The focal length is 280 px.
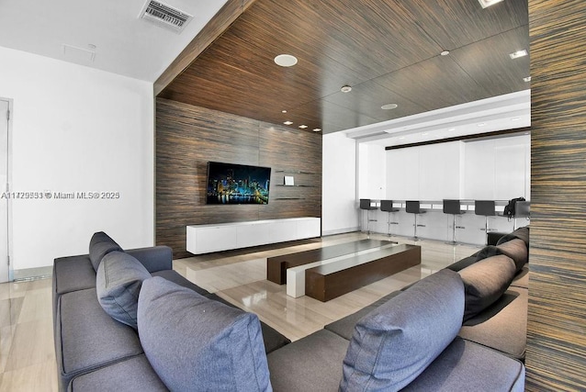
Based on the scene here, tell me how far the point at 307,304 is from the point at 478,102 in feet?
16.6

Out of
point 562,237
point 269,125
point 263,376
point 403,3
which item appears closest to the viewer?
point 263,376

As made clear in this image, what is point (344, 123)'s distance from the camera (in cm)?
626

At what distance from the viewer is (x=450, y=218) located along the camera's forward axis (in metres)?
6.61

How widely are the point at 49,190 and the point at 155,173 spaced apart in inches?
54.6

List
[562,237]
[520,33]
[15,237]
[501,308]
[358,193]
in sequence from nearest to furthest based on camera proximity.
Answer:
[562,237] → [501,308] → [520,33] → [15,237] → [358,193]

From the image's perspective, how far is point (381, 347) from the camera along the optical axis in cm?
77

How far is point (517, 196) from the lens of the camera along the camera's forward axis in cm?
701

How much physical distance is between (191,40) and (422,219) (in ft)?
21.1

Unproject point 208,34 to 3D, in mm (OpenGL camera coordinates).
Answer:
(-901, 1714, -2917)

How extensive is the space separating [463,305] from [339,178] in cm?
699

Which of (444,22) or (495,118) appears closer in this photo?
(444,22)

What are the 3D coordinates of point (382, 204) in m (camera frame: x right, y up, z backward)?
(2.44, -0.22, -7.50)

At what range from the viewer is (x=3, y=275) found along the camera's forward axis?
3.62 metres

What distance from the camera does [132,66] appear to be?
4.04 metres

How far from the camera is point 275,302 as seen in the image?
3035mm

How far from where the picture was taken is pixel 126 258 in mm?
1597

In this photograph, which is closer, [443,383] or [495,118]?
[443,383]

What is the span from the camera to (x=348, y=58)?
3233 millimetres

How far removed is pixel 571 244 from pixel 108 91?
534 centimetres

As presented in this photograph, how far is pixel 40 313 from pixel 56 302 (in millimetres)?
1777

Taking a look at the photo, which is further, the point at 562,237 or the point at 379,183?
the point at 379,183

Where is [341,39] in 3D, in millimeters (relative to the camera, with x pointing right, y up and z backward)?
(497, 1613, -2841)
